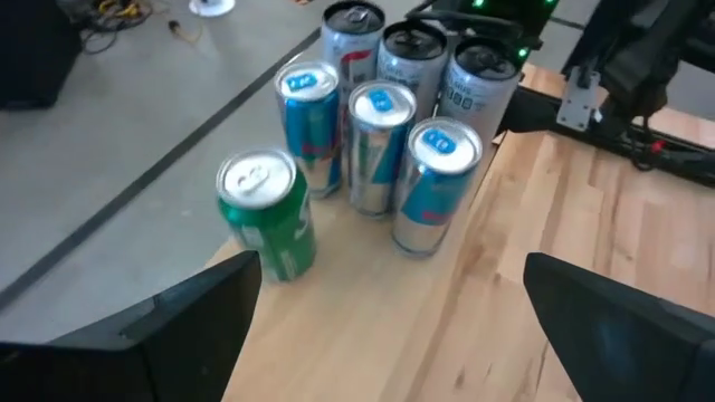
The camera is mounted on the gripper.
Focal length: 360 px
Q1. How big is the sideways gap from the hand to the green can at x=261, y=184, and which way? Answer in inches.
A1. left by 3 inches

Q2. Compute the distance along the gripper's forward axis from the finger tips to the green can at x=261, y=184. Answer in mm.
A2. 142 millimeters

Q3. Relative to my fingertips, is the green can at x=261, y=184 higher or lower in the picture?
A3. higher

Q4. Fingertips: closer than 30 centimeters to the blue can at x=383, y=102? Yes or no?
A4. yes

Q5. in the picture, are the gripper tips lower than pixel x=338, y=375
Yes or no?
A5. no

